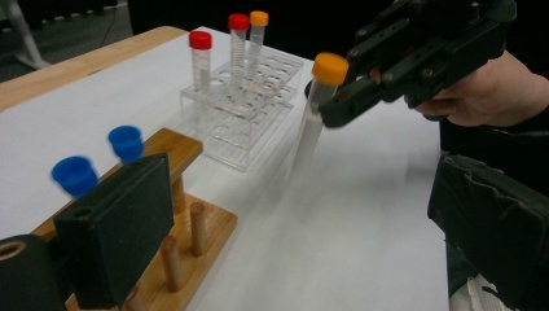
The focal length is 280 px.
After applying np.flipud to the image, which would appear lower, the smooth blue cap at 73,172 or the orange cap at 330,66?

The orange cap

After a horizontal flip of the picture, which one should I tell a viewer is the leftmost, the orange cap at 330,66 or the smooth blue cap at 73,172?

The orange cap

If someone who confuses left with right were asked to point at the object on the left here, which would they point at, the orange cap at 330,66 or the smooth blue cap at 73,172?

The orange cap

